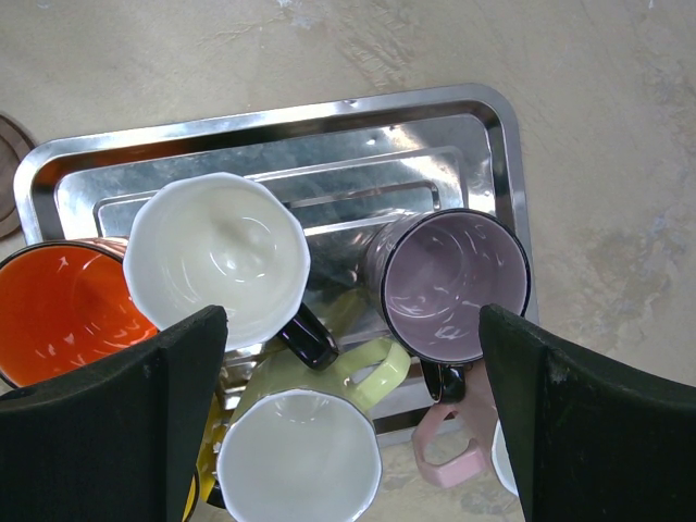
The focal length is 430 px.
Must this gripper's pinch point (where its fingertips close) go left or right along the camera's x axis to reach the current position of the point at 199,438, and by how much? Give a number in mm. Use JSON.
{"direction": "left", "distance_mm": 44}

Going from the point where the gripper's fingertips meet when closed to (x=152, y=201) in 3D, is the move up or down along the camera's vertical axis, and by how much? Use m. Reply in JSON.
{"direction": "up", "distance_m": 0.045}

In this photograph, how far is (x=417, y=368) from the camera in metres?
0.339

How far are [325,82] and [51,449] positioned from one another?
288 mm

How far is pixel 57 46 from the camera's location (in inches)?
10.92

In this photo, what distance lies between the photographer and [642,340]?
0.363 m

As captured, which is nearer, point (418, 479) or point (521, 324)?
point (521, 324)

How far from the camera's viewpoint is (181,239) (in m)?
0.218

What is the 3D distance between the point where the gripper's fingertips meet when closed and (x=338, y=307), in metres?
0.176

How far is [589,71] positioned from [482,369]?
249 millimetres

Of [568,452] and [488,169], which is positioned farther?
[488,169]

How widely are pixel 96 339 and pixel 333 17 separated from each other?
0.274 meters

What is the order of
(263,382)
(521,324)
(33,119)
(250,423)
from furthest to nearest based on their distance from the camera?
(33,119) > (263,382) > (250,423) > (521,324)

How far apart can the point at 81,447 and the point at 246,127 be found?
258 millimetres

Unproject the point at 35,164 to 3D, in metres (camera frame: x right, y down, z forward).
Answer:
(-0.208, -0.066, 0.274)

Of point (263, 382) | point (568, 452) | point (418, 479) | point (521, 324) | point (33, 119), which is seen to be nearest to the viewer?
point (568, 452)

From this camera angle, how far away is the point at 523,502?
0.367ft

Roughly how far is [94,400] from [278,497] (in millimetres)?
190

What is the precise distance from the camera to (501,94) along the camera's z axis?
12.64 inches

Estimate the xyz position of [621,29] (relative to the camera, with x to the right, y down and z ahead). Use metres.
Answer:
(0.207, -0.184, 0.328)

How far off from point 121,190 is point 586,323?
1.227 feet

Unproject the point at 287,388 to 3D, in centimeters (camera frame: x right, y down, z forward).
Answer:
(-3.4, 6.1, 21.3)

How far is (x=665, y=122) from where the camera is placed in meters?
0.342

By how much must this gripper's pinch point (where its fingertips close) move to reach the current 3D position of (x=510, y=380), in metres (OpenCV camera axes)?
(0.045, 0.016, -0.030)

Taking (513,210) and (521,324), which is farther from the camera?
(513,210)

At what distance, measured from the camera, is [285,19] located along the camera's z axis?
0.294 metres

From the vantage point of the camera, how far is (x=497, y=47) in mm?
316
